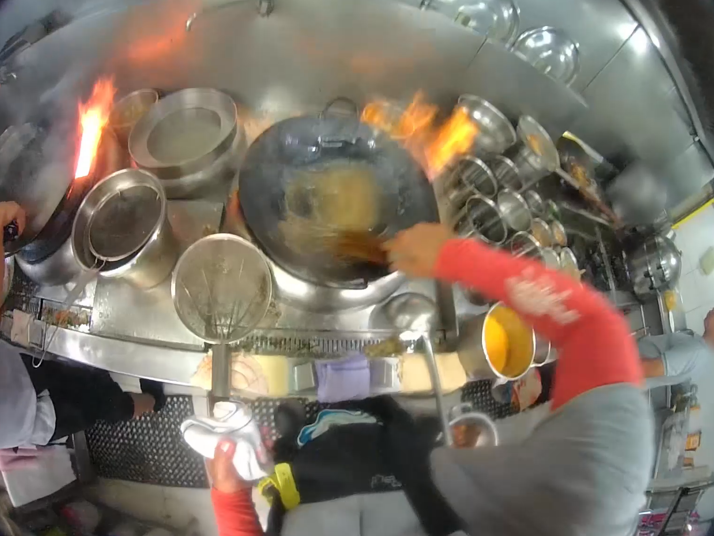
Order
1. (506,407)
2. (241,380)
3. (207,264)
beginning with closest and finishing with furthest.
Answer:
(241,380) < (207,264) < (506,407)

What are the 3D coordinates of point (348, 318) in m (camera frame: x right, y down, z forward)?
(-0.021, 0.131, 0.736)

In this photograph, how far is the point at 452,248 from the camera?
0.38 metres

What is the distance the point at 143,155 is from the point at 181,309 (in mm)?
454

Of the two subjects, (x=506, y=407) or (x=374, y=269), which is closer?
(x=374, y=269)

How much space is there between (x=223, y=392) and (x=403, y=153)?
0.70 meters

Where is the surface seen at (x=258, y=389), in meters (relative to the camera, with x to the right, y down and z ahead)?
(-0.204, 0.253, 0.537)

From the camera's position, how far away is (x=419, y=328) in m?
0.68

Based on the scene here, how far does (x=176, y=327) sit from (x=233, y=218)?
293 millimetres

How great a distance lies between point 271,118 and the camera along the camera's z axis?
0.91 metres

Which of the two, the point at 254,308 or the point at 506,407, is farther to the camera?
the point at 506,407

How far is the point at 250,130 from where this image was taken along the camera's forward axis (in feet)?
2.81

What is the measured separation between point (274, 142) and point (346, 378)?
549mm

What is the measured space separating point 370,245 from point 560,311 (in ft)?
1.29

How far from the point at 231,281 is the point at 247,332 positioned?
12.7 centimetres

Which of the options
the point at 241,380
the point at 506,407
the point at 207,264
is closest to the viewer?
the point at 241,380

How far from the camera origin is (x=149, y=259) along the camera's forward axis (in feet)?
1.54

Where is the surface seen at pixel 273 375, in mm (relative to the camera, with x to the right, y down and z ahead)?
(-176, 228, 565)

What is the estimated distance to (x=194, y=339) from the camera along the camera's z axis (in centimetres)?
55.0

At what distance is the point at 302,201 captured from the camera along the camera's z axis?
2.133ft

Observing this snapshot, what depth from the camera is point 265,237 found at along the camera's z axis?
0.55 metres

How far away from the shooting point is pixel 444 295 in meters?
0.78
